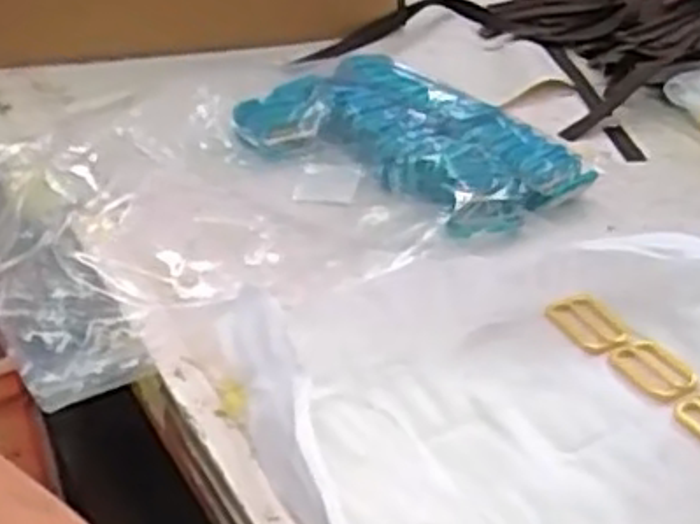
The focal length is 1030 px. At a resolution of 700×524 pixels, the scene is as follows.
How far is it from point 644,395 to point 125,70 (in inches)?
20.30

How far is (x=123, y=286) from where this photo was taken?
598mm

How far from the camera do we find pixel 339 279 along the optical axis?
571 millimetres

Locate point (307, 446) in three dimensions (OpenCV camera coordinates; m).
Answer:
(-0.017, 0.077, 0.435)

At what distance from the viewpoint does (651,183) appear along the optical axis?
2.299 feet

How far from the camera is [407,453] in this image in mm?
477

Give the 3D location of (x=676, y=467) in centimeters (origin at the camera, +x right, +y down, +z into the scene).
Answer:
(15.3, 9.6, 46.4)

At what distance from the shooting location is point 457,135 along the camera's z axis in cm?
68.6

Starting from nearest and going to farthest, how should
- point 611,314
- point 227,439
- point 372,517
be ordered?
1. point 372,517
2. point 227,439
3. point 611,314

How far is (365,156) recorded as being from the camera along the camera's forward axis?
2.274ft

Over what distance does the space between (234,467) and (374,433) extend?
0.066 m

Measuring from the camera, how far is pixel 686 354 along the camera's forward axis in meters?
0.527

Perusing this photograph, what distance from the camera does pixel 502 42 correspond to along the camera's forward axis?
912 mm

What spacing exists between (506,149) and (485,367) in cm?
19.8

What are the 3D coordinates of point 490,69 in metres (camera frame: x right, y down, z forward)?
(0.124, -0.170, 0.902)

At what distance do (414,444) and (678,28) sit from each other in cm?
53.2

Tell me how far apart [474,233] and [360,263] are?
81mm

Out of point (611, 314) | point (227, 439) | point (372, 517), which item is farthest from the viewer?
point (611, 314)

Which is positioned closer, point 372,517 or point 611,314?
point 372,517

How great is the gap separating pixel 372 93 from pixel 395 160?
0.296 ft

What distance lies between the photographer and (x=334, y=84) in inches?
29.46

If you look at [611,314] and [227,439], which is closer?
[227,439]

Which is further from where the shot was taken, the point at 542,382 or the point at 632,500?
the point at 542,382
